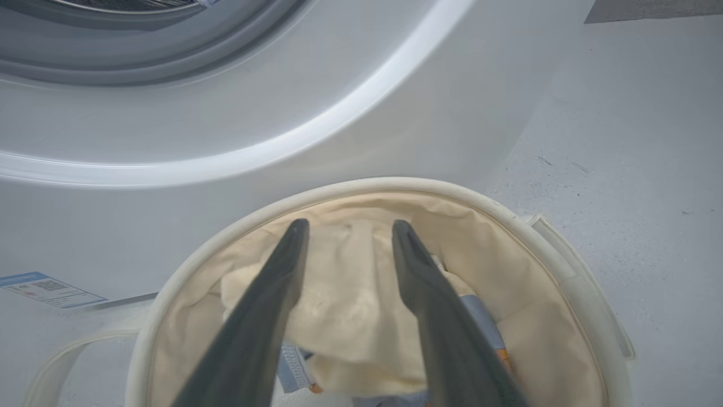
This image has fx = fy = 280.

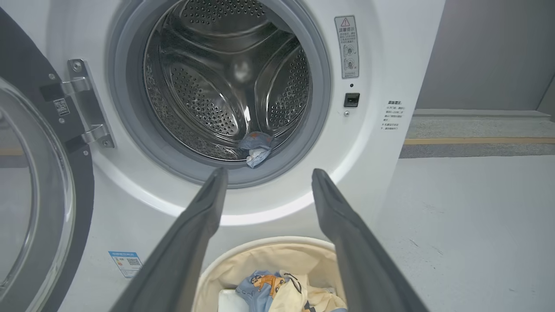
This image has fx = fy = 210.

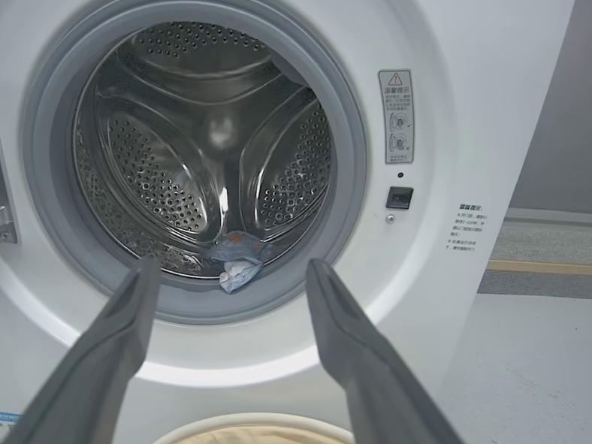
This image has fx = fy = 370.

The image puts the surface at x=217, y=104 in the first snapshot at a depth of 207 mm.
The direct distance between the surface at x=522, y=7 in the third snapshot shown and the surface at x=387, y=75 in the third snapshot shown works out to 108 mm.
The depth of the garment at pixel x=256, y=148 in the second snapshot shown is 447 mm.
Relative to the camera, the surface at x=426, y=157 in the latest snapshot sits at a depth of 362 mm.
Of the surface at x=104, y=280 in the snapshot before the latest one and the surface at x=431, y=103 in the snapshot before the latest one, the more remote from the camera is the surface at x=431, y=103 in the snapshot before the latest one.
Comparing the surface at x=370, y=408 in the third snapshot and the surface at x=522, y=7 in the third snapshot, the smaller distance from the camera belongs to the surface at x=370, y=408 in the third snapshot.
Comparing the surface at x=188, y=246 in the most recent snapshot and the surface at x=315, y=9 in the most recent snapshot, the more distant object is the surface at x=188, y=246 in the most recent snapshot.
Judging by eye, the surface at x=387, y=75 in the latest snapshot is 331 mm from the camera.
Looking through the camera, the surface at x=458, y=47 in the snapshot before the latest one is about 1141 mm away.
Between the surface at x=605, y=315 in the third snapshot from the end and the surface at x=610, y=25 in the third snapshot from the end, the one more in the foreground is the surface at x=605, y=315 in the third snapshot from the end.
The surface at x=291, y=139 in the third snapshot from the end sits 238 mm from the camera.
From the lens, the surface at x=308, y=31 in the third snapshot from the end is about 180 mm away.
